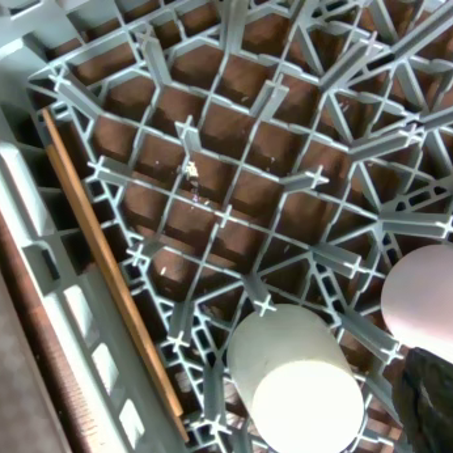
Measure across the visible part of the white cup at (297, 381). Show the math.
Real span ≈ 6.1 cm
Edge pixels: (245, 408), (345, 358)
Span in the image = sqrt((345 - 245)^2 + (408 - 358)^2) = 112 px
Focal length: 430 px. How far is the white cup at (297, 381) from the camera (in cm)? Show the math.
Depth = focal length * real span / span in the image = 430 * 6.1 / 112 = 23.4 cm
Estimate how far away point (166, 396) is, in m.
0.32
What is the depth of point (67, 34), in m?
0.30
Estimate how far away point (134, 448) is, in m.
0.24
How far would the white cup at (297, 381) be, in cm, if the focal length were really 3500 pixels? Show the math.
Depth = focal length * real span / span in the image = 3500 * 6.1 / 112 = 190.6 cm
